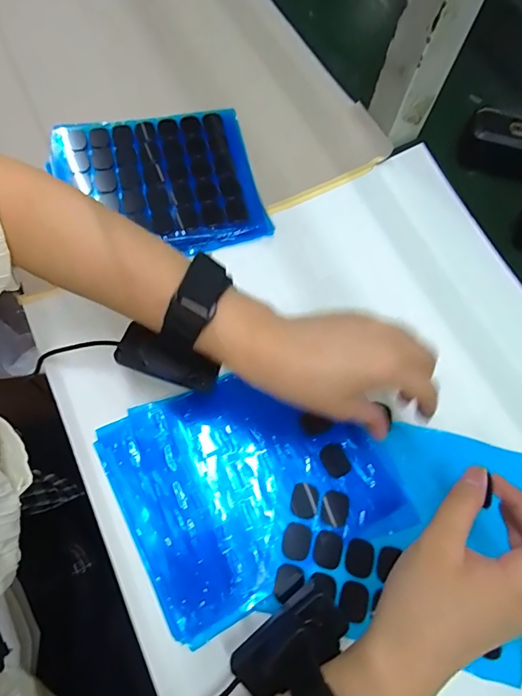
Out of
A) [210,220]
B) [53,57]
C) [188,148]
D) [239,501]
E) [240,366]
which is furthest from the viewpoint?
[53,57]

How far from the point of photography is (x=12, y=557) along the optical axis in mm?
278

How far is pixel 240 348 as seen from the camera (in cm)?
24.8

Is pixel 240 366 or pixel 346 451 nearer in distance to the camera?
pixel 240 366

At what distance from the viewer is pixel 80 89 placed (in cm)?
72.4

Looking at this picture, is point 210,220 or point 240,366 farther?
point 210,220

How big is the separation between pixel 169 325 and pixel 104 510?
17.1 centimetres

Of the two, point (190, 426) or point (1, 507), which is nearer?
point (1, 507)

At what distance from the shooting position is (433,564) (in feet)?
0.69

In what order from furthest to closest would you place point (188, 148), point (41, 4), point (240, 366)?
point (41, 4), point (188, 148), point (240, 366)

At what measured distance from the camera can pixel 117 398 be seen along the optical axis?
0.34 meters

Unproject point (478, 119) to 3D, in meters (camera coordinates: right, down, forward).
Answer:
(0.213, -0.222, 0.449)

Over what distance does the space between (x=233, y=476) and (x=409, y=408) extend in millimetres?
133

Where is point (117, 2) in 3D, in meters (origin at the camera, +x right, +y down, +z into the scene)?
(-0.204, -0.486, 0.630)

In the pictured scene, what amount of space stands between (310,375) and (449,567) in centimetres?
11.5

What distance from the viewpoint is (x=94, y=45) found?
0.68 meters

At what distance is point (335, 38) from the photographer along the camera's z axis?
1.01 m

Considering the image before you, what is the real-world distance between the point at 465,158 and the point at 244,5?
424mm

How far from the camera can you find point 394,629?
20.5 centimetres

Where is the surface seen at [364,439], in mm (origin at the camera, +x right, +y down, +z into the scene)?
(79, 71, 335)

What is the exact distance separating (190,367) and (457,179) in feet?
1.23

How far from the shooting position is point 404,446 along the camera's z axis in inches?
13.09

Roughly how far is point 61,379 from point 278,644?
0.788ft
